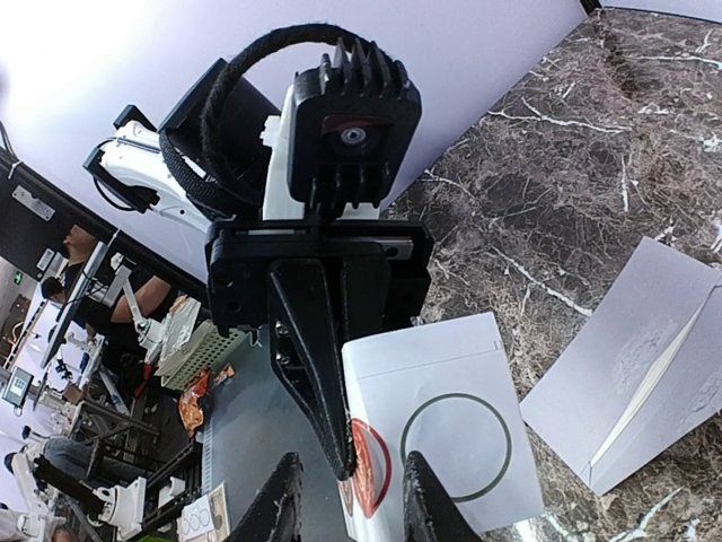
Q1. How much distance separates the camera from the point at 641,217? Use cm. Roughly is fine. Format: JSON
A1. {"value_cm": 32}

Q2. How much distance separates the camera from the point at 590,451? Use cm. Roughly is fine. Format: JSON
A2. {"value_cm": 26}

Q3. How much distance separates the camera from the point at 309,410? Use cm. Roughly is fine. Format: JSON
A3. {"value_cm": 15}

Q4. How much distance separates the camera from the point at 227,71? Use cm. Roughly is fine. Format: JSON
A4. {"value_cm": 11}

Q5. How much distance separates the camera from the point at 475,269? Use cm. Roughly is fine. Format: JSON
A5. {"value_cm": 47}

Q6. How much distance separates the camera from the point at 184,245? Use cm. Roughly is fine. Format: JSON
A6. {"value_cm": 71}

